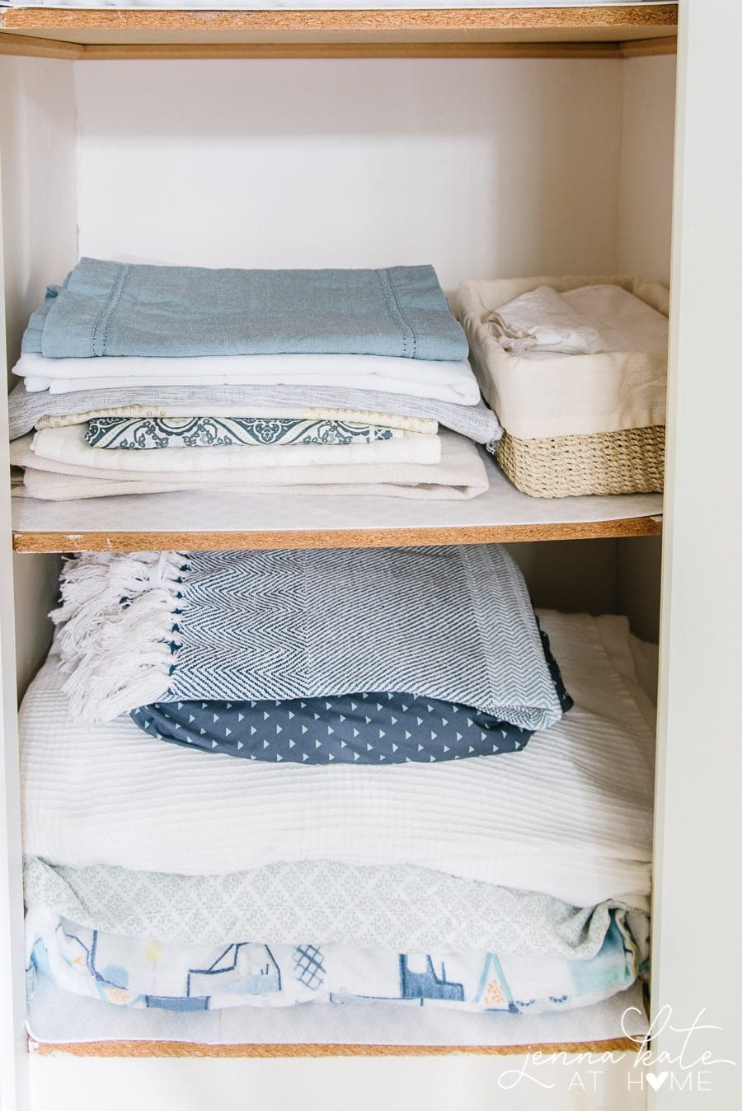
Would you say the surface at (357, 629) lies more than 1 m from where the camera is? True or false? true
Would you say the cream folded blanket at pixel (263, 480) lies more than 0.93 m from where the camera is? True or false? true
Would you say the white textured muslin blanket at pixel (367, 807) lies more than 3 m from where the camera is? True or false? false
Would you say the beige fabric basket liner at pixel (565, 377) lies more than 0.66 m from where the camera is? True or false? true
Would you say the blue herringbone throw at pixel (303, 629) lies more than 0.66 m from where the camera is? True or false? true
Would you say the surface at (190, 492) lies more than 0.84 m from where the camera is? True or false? true
